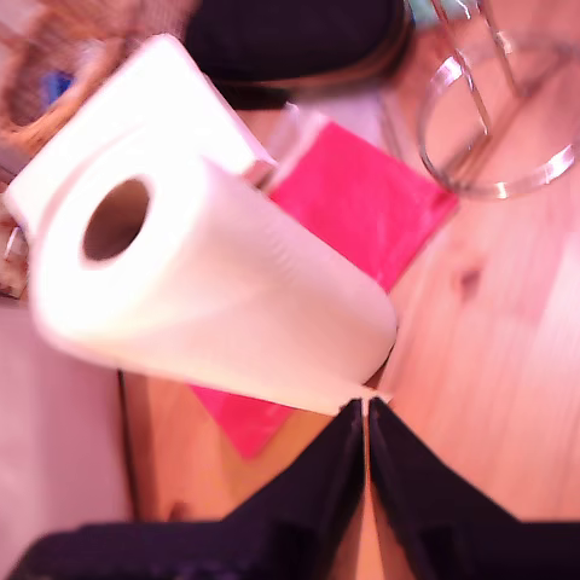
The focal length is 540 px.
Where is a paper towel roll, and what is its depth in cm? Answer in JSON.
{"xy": [170, 272], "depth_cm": 22.0}
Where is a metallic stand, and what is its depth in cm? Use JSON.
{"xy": [457, 67], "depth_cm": 45.3}
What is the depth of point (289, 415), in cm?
41.7
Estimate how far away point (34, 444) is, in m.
0.41
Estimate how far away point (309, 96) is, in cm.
51.7
